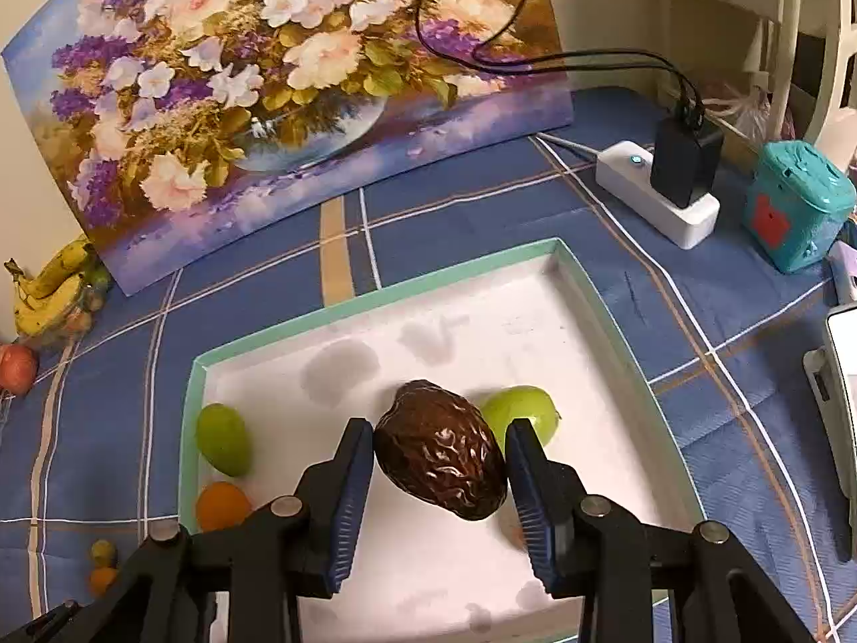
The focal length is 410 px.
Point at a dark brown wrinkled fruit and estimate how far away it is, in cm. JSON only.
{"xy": [441, 458], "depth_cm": 10.7}
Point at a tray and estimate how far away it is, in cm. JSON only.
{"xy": [527, 333], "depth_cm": 26.8}
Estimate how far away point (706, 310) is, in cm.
24.3
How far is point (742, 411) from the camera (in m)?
0.200
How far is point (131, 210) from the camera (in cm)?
36.0
